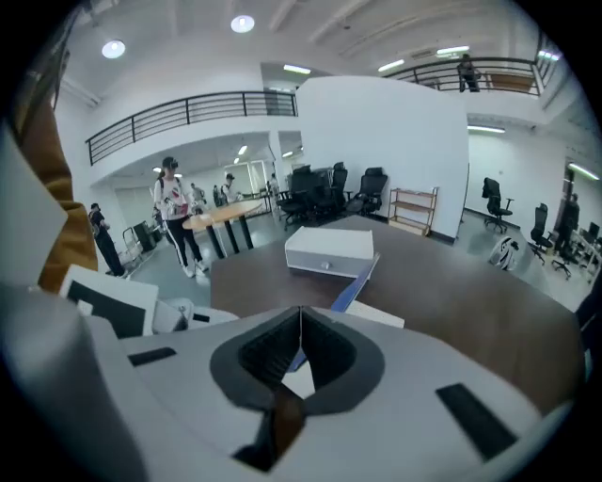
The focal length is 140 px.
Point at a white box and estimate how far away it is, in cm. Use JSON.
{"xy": [323, 249], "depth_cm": 39.1}
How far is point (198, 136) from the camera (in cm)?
266.5
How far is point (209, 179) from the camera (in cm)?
363.1
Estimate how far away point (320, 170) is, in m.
2.716
